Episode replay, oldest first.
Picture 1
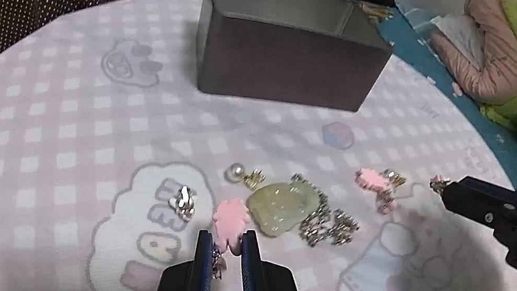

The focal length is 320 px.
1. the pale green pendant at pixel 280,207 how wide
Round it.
3 centimetres
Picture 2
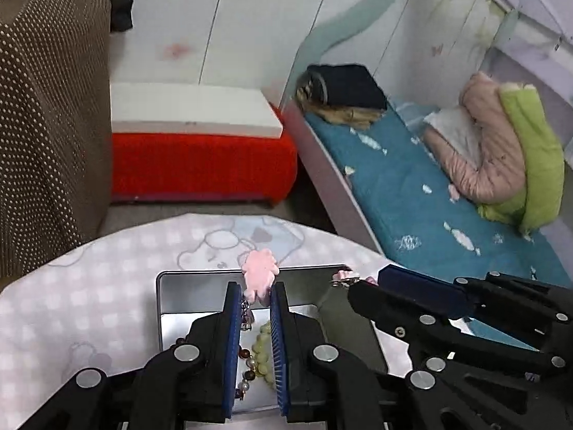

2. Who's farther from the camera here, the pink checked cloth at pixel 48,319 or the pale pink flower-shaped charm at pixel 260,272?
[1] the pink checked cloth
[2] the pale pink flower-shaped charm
1
